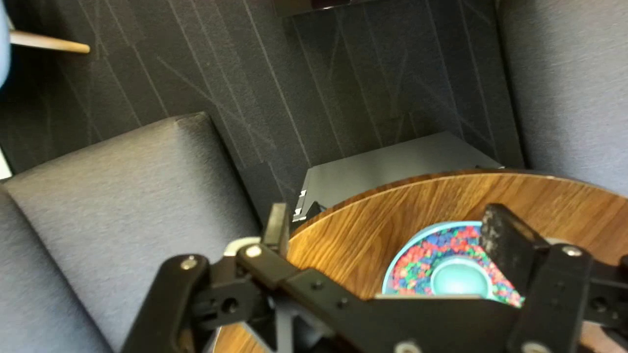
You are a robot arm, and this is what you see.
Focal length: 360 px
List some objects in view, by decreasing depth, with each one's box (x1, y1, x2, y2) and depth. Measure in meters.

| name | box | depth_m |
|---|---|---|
| gray metal box | [293, 132, 503, 222] | 1.192 |
| gray armchair | [0, 113, 260, 353] | 1.186 |
| gray armchair | [499, 0, 628, 195] | 1.035 |
| light blue bowl | [382, 221, 492, 299] | 0.396 |

